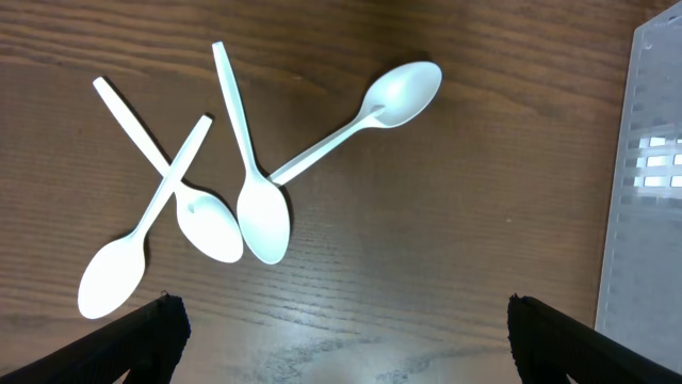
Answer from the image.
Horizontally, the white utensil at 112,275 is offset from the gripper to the left.
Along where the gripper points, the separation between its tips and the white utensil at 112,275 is thirteen centimetres.
